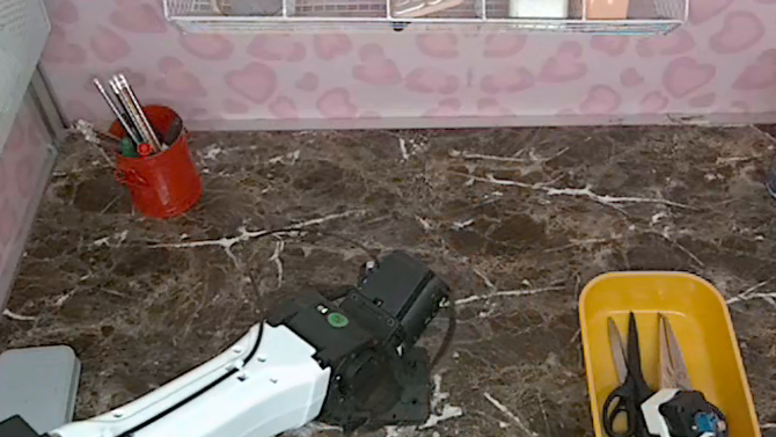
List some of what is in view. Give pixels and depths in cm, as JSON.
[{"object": "red pen bucket", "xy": [167, 183], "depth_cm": 115.2}, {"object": "pens in bucket", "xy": [139, 137], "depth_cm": 110.2}]
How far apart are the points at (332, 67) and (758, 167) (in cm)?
59.8
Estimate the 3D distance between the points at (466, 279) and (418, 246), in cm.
7.8
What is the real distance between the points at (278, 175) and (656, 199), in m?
0.509
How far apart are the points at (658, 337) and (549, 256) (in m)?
0.170
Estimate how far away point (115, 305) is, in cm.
105.3
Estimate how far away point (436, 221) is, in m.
1.130
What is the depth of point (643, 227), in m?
1.115
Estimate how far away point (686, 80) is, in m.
1.223
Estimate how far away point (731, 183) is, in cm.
116.5
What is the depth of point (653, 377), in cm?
95.8
